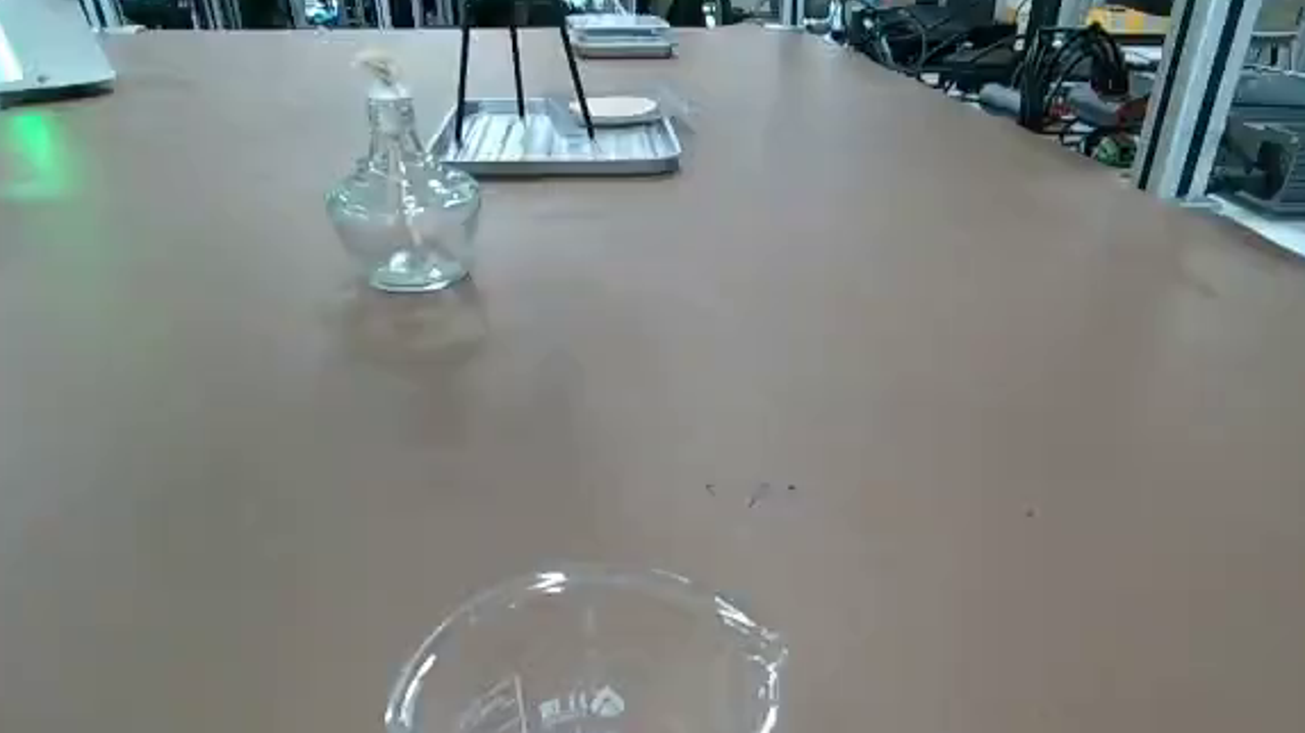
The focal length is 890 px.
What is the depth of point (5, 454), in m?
0.319
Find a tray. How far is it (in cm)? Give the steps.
Position in the image: (499, 146)
Edges: (433, 137), (677, 137)
Span in the image = 677 - 433 = 244 px
True span ≈ 20.7 cm
Depth = focal length · true span / span in the image = 890 · 20.7 / 244 = 75.5 cm
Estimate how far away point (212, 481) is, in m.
0.308
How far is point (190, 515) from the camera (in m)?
0.289
